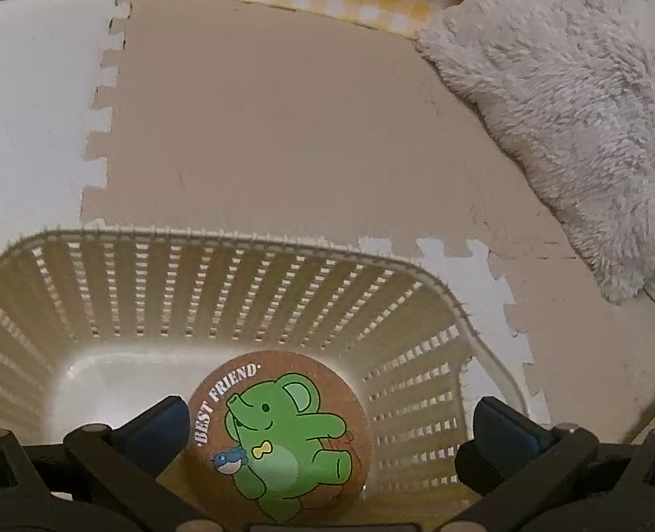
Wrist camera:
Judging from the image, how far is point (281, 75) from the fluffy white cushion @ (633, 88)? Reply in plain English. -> The actual distance between point (281, 75) and the fluffy white cushion @ (633, 88) is close to 303 mm.
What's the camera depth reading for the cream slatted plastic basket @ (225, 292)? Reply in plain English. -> The depth of the cream slatted plastic basket @ (225, 292) is 180 mm.
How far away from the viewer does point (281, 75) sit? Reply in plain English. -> Measured from the camera, point (281, 75) is 346 mm away.
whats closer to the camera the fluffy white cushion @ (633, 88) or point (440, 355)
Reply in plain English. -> Between the fluffy white cushion @ (633, 88) and point (440, 355), the one more in the foreground is point (440, 355).
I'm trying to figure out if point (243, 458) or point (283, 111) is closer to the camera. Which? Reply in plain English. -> Between point (243, 458) and point (283, 111), the one that comes first in depth is point (243, 458).
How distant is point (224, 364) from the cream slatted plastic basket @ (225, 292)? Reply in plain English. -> Between the cream slatted plastic basket @ (225, 292) and point (224, 364), the distance is 49 mm.
